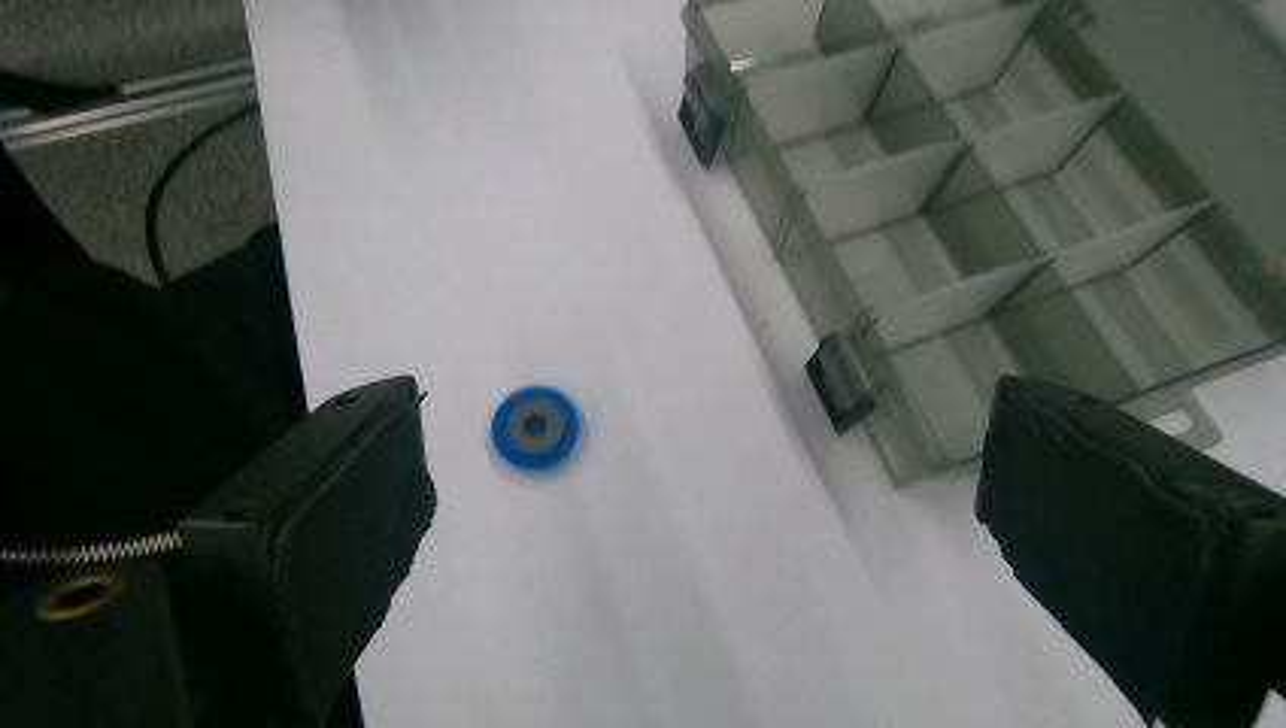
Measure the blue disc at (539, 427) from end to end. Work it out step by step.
Physical size ≈ 2.8 cm
Edges: (492, 427), (577, 427)
Apparent size = 577 - 492 = 85 px
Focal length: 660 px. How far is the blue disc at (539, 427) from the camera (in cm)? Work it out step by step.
Distance from the camera = focal length · physical size / apparent size = 660 · 2.8 / 85 = 21.7 cm
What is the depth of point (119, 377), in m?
0.27
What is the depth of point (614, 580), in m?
0.20
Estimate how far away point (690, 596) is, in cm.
20.3
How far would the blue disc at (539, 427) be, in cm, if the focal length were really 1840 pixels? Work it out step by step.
Distance from the camera = focal length · physical size / apparent size = 1840 · 2.8 / 85 = 60.6 cm
